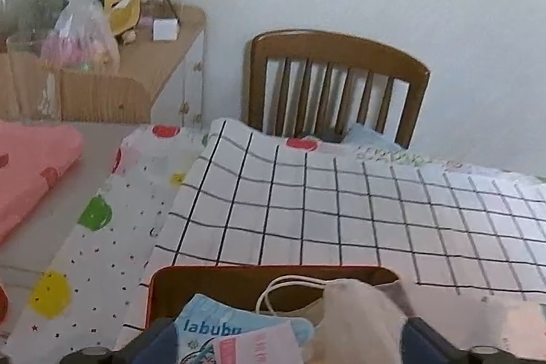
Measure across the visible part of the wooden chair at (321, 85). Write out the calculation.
True size ≈ 44.9 cm
Endpoints: (245, 78), (424, 96)
Apparent size = sqrt((424 - 245)^2 + (96 - 78)^2) = 180 px
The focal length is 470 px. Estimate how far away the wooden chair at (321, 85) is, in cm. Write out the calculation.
Distance = focal length * true size / apparent size = 470 * 44.9 / 180 = 117.2 cm
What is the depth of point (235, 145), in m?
0.56
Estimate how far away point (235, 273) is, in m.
0.33
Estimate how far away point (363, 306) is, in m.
0.28
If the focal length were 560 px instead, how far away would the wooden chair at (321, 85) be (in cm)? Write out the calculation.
Distance = focal length * true size / apparent size = 560 * 44.9 / 180 = 139.7 cm
